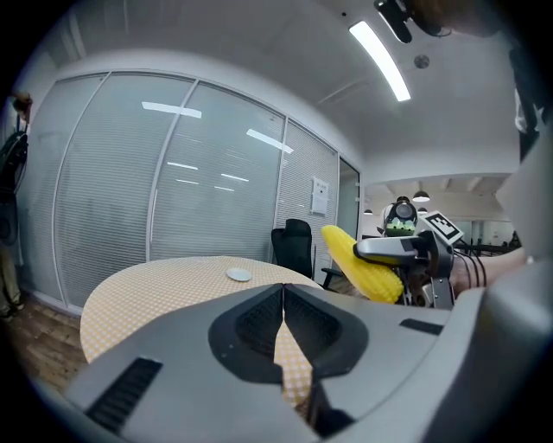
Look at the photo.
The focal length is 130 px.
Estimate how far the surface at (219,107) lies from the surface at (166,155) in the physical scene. 67.1 cm.
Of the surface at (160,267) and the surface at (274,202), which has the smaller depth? The surface at (160,267).
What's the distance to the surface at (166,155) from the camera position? 77.2 cm.
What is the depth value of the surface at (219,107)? 95.0 cm.
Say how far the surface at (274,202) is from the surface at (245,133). 74.8 cm.
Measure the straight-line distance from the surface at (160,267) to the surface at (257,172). 106.7 cm.
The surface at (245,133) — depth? 111.5 cm.
